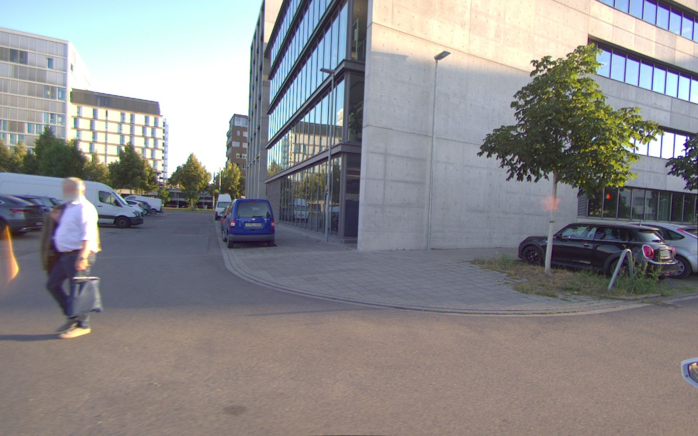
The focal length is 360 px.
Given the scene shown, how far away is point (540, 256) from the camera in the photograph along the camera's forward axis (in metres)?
10.7

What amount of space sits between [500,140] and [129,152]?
6199cm

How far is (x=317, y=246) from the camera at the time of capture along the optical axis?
503 inches

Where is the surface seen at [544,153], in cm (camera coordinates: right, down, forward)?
(482, -161, 895)

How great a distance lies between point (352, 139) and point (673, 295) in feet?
38.9

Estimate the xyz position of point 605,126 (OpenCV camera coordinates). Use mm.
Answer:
(5369, -1917, 7585)

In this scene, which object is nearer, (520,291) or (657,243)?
(520,291)

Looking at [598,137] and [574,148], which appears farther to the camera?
[574,148]

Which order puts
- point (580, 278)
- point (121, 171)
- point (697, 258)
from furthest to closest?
1. point (121, 171)
2. point (697, 258)
3. point (580, 278)

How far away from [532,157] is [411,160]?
5.30 meters

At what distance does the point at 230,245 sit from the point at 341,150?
6.17m

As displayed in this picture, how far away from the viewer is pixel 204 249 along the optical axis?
478 inches

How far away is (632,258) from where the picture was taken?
7777 millimetres

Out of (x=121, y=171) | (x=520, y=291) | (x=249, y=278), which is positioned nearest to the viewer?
(x=520, y=291)

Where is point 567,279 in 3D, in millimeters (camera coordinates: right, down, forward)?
(4807, 1270, 7979)

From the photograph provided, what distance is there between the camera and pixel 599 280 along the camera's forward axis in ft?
25.9

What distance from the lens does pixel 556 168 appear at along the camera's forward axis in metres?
8.58

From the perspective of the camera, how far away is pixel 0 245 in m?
11.0

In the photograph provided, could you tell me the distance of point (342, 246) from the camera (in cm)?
1254

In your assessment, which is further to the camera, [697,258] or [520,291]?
[697,258]

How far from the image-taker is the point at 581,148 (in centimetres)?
814

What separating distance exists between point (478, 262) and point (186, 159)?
73591 millimetres

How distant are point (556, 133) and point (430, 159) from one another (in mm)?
4855
